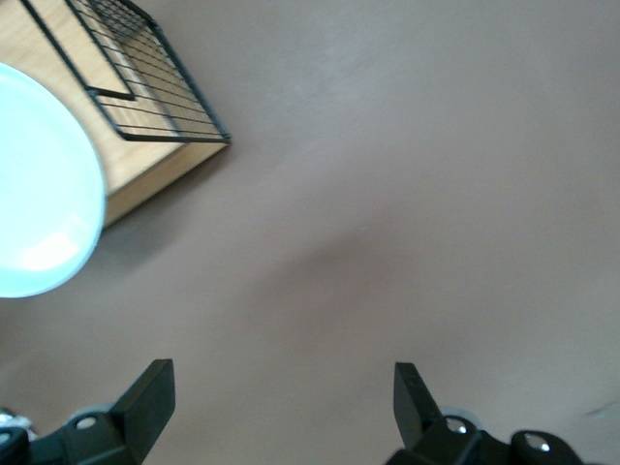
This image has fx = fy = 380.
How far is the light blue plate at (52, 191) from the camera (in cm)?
29.9
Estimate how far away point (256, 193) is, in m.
0.47
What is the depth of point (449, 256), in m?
0.47
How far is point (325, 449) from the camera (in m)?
0.55
